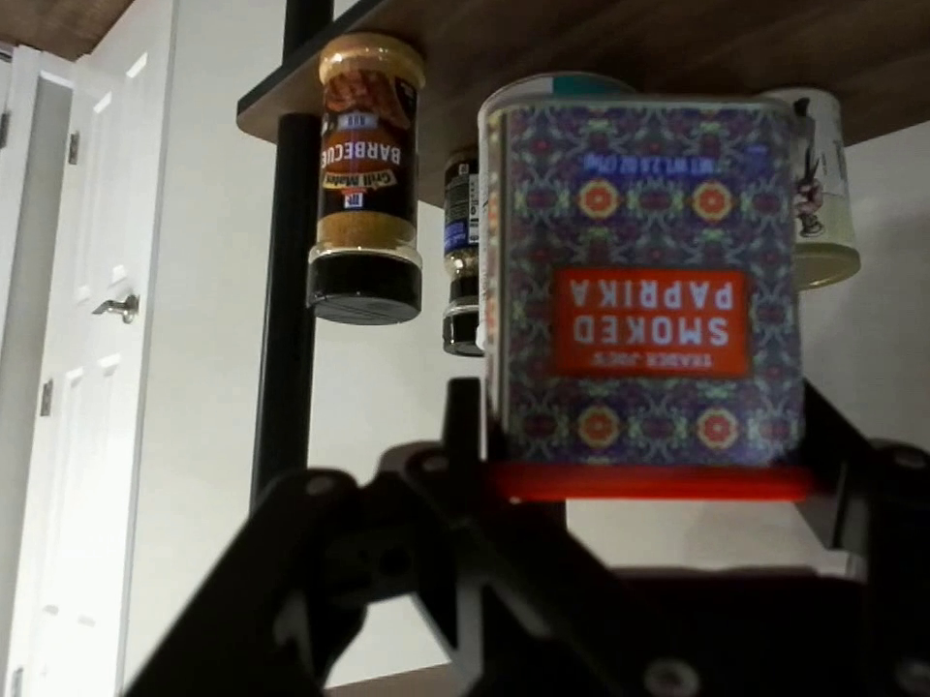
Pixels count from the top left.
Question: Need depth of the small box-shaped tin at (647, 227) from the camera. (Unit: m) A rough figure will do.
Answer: Somewhere near 0.14 m.

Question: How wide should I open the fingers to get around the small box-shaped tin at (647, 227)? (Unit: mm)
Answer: It's about 60 mm across.

